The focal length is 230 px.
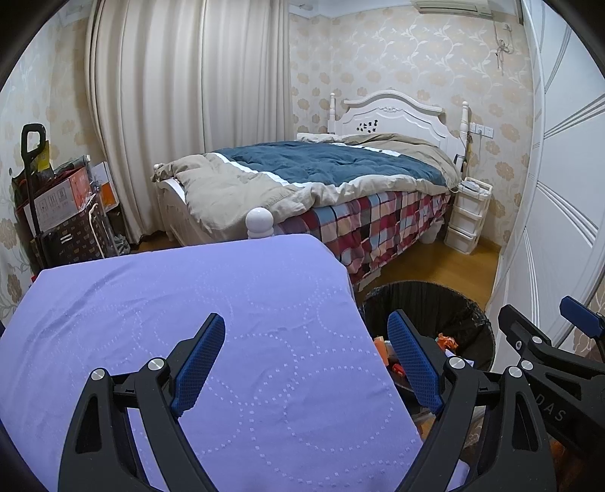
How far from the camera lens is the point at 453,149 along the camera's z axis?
1.576 m

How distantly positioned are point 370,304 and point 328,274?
124 mm

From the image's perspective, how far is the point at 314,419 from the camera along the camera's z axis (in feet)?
0.556

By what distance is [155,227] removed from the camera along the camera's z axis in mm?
1758

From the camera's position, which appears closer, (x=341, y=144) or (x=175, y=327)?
(x=175, y=327)

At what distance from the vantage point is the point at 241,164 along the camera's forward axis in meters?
0.970

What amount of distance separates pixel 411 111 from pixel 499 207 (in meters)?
1.191

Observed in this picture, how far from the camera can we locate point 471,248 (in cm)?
156.7

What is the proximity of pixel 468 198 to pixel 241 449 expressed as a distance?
6.348ft

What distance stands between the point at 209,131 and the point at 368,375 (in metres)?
2.117

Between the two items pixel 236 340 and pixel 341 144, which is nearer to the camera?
pixel 236 340

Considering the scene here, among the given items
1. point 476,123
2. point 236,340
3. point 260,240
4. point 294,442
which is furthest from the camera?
point 476,123

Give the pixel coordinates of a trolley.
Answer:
(70, 241)

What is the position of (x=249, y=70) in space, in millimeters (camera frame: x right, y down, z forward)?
(-547, -1806, 1702)

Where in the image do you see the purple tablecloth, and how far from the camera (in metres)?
(170, 302), 0.297 metres

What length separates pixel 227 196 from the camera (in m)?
0.605

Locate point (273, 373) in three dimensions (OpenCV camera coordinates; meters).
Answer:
(-0.033, 0.121, 0.213)

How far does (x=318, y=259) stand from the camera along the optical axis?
391 millimetres

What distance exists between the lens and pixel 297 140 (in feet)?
6.587
